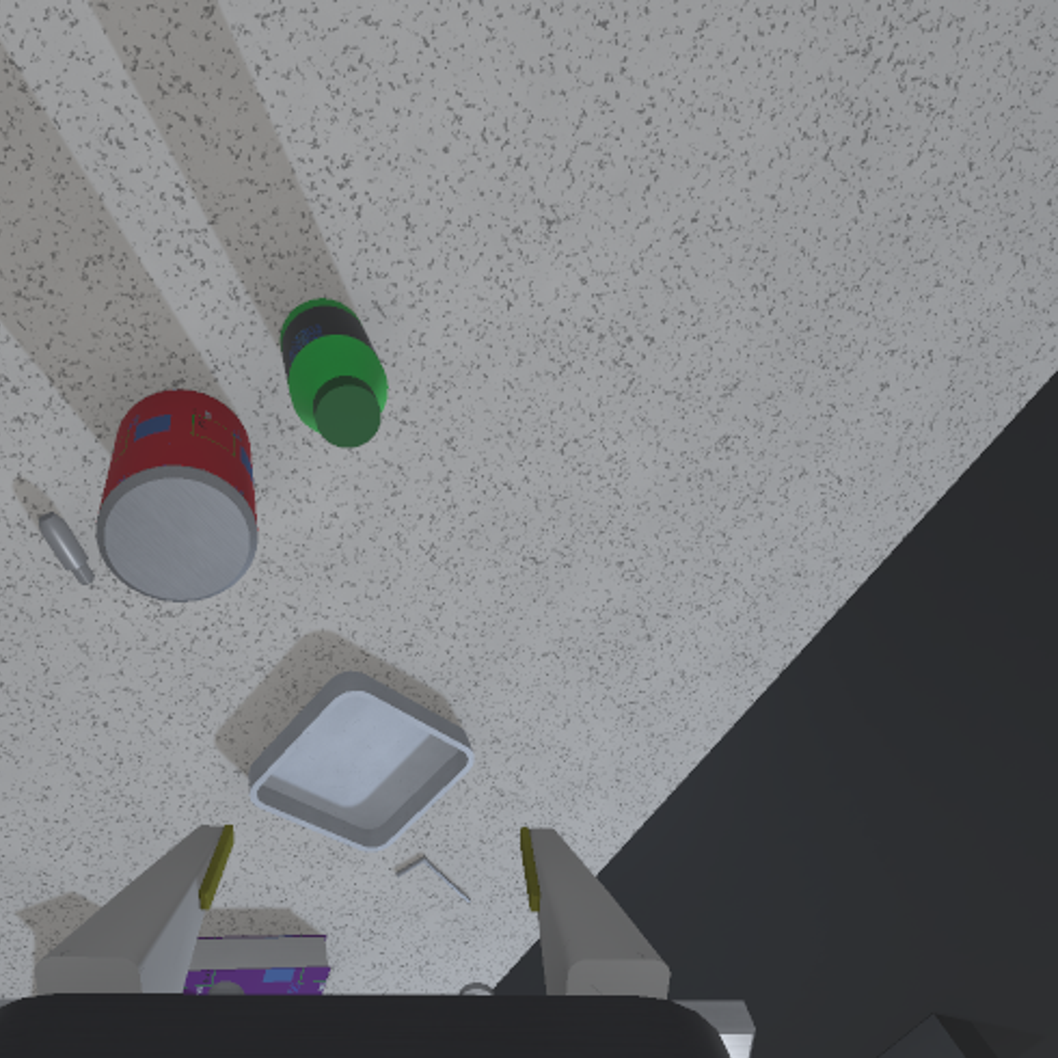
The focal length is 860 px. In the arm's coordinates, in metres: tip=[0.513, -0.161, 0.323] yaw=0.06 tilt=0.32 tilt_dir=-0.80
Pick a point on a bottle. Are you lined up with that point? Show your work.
Bottle: at (333, 372)
Going straight down, the gripper lands at: (274, 320)
Error right in the image: about 0.021 m
Error up in the image: about 0.002 m
Image right, in the arm's axes = (cos(yaw), sin(yaw)) = (cos(0.06), sin(0.06)) = (0.998, 0.060)
Image up, in the arm's axes = (-sin(yaw), cos(yaw)) = (-0.060, 0.998)
Move = error right * image right + error up * image up = 0.021 * (0.998, 0.060) + 0.002 * (-0.060, 0.998) = (0.021, 0.003) m
Target = tip + move = (0.513, -0.161) + (0.021, 0.003) = (0.534, -0.158) m
Length of the move = sqrt(0.021^2 + 0.003^2) = 0.021 m
Lined up (within 0.02 m)? 0.021 >= 0.02, so no
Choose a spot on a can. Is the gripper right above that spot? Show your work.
Can: at (180, 499)
Going straight down, the gripper lands at: (274, 320)
Error right in the image: about -0.053 m
Error up in the image: about -0.050 m
Image right, in the arm's axes = (cos(yaw), sin(yaw)) = (cos(0.06), sin(0.06)) = (0.998, 0.060)
Image up, in the arm's axes = (-sin(yaw), cos(yaw)) = (-0.060, 0.998)
Move = error right * image right + error up * image up = -0.053 * (0.998, 0.060) + (-0.050) * (-0.060, 0.998) = (-0.050, -0.053) m
Target = tip + move = (0.513, -0.161) + (-0.050, -0.053) = (0.463, -0.214) m
Length of the move = sqrt((-0.050)^2 + (-0.053)^2) = 0.073 m
Lined up (within 0.02 m)? 0.073 >= 0.02, so no
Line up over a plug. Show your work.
Plug: at (65, 547)
Going straight down, the gripper lands at: (274, 320)
Error right in the image: about -0.131 m
Error up in the image: about -0.121 m
Image right, in the arm's axes = (cos(yaw), sin(yaw)) = (cos(0.06), sin(0.06)) = (0.998, 0.060)
Image up, in the arm's axes = (-sin(yaw), cos(yaw)) = (-0.060, 0.998)
Move = error right * image right + error up * image up = -0.131 * (0.998, 0.060) + (-0.121) * (-0.060, 0.998) = (-0.123, -0.129) m
Target = tip + move = (0.513, -0.161) + (-0.123, -0.129) = (0.390, -0.290) m
Length of the move = sqrt((-0.123)^2 + (-0.129)^2) = 0.178 m
Lined up to begin with (within 0.02 m)? 0.178 >= 0.02, so no
